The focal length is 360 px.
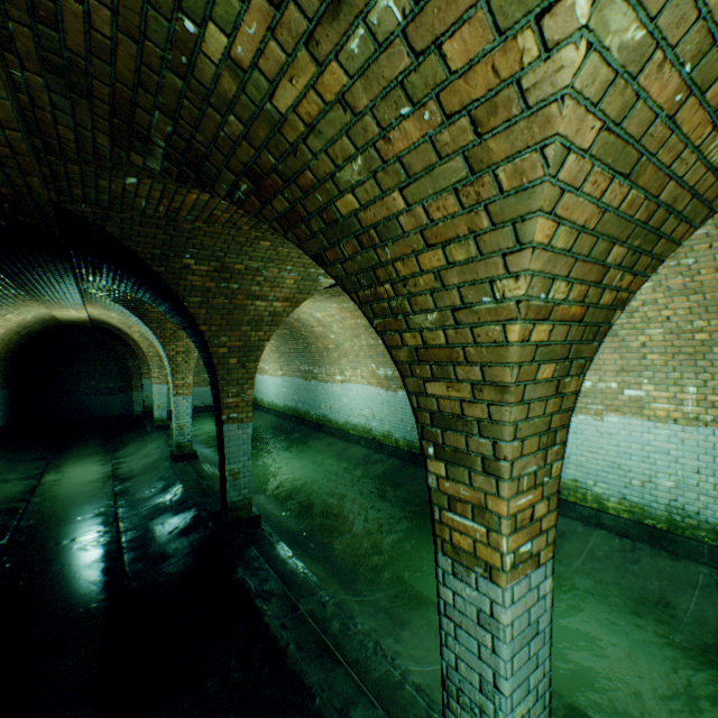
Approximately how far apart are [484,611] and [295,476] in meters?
8.67

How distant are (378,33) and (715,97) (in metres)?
1.13

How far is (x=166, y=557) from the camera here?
5812 mm

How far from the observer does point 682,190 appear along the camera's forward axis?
1.50 meters

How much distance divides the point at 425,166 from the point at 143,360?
19492mm

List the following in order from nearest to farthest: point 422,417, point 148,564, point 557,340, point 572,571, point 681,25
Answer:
point 681,25, point 557,340, point 422,417, point 572,571, point 148,564

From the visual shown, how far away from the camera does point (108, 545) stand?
6.56 meters

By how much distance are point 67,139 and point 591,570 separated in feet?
24.4

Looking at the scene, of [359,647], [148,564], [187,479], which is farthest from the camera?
[187,479]

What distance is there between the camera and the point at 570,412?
6.36 feet

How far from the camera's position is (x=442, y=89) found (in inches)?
42.4

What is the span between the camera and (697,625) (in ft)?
13.7

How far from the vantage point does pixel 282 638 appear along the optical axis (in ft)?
12.2

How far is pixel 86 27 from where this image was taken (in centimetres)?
143

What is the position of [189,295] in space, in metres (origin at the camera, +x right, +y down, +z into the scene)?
(-2.30, -0.86, 4.86)

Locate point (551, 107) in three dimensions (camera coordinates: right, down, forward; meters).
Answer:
(0.51, -0.67, 0.95)

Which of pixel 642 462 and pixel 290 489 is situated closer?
pixel 642 462

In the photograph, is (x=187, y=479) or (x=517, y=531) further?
(x=187, y=479)

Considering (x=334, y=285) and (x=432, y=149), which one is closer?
(x=432, y=149)

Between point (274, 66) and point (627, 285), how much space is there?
185 cm

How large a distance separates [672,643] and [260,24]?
21.1 ft

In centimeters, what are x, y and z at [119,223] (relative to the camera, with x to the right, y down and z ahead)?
(-242, -137, 363)

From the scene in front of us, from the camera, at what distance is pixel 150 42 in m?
1.42
